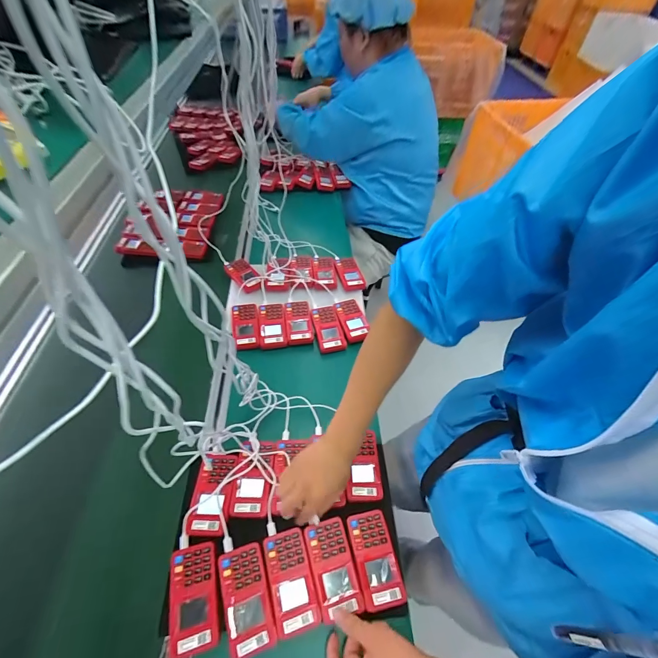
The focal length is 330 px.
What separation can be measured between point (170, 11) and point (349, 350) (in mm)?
708

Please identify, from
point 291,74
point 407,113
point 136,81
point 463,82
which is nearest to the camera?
point 136,81

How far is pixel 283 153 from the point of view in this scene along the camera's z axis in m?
1.258

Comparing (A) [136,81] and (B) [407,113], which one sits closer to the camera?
(A) [136,81]

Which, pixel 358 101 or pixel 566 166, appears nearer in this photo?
pixel 566 166

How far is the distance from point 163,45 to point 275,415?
2.045 feet

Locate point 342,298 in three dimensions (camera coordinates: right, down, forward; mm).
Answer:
(34, -78, 856)

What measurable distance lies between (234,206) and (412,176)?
0.614m

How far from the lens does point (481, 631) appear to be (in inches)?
18.89

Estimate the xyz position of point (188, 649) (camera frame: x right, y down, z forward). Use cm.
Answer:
(-18.0, 41.0, 42.3)

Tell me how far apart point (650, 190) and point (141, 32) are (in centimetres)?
62.8

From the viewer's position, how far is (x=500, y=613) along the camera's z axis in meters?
0.365

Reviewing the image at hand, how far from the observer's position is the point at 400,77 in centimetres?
101.4

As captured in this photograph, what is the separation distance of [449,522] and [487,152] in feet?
4.855

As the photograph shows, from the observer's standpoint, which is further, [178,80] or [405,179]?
[405,179]

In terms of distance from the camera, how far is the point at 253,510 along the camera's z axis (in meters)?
0.532

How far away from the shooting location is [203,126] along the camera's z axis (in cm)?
131.5

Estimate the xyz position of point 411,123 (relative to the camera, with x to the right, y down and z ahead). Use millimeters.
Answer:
(266, -661, 1062)

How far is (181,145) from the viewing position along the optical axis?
1.236 metres

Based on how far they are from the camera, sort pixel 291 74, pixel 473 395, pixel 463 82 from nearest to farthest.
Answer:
pixel 473 395
pixel 291 74
pixel 463 82

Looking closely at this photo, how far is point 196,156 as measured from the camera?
1240mm

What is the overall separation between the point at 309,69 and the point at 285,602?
1.821m

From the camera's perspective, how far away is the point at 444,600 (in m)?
0.548
